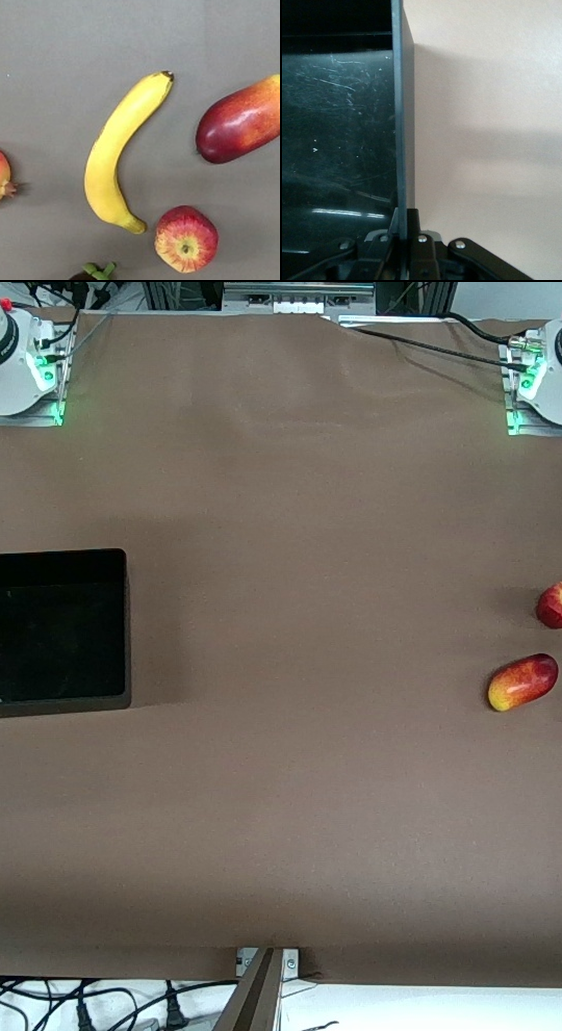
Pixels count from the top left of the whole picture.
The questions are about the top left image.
[INFO] the apple at <186, 239> grip opening: 2.8 inches
[INFO] estimated 3D distance, the banana at <119, 150> to the apple at <186, 239>: 4.8 inches
[INFO] depth of the apple at <186, 239>: 20.4 inches
[INFO] the banana at <119, 150> z distance from camera: 21.2 inches
